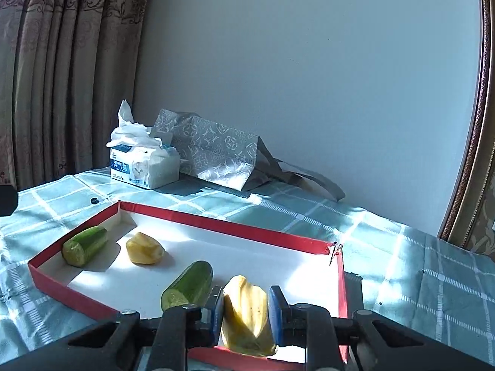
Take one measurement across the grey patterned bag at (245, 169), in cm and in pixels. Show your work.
Actual span: about 11.2 cm
Edge pixels: (238, 190), (258, 136)
Span in the image = sqrt((258 - 238)^2 + (190 - 136)^2) = 58 px
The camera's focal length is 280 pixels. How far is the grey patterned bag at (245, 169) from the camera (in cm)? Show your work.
Depth = focal length * actual span / span in the image = 280 * 11.2 / 58 = 54.1 cm
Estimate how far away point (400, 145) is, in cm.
62.5
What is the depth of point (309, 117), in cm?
74.4
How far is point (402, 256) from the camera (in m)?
0.416
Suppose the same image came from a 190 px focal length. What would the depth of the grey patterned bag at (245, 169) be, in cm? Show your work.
Depth = focal length * actual span / span in the image = 190 * 11.2 / 58 = 36.7 cm
